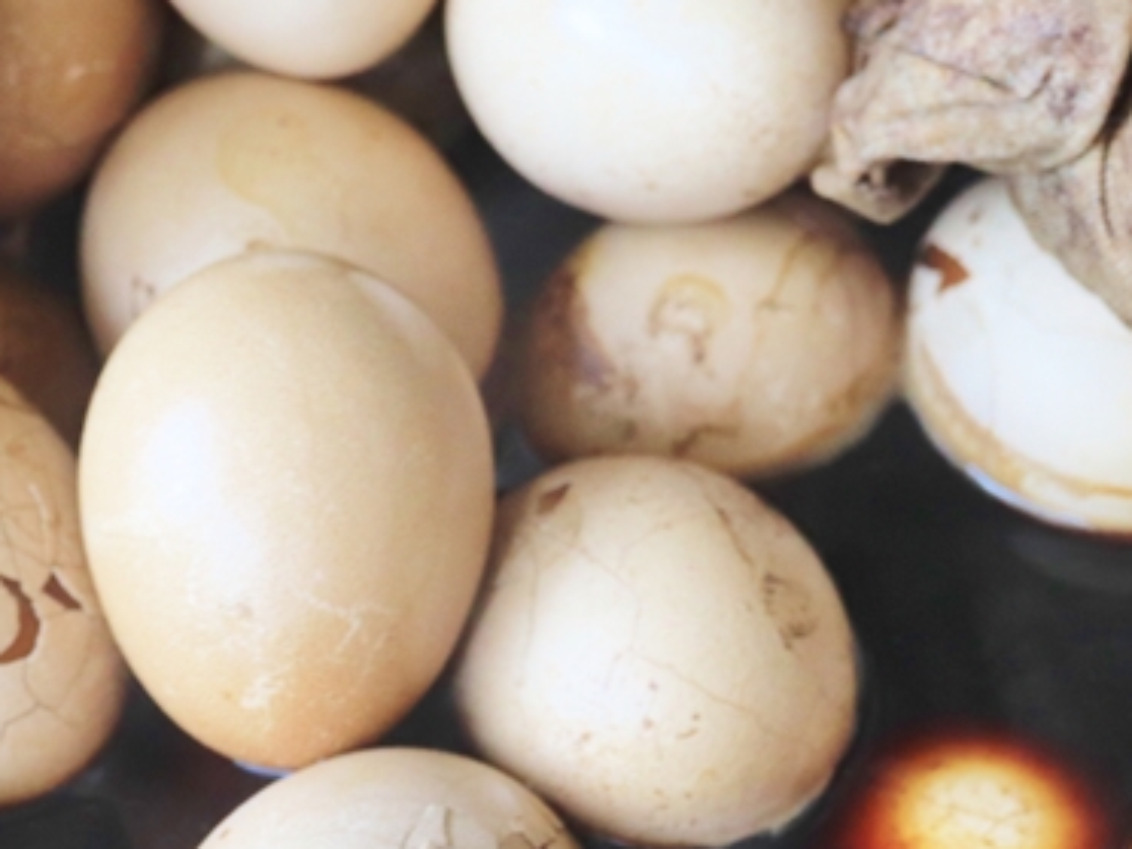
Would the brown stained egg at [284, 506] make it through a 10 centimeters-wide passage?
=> yes
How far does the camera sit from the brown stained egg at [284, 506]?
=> Close to 37.2 centimeters.
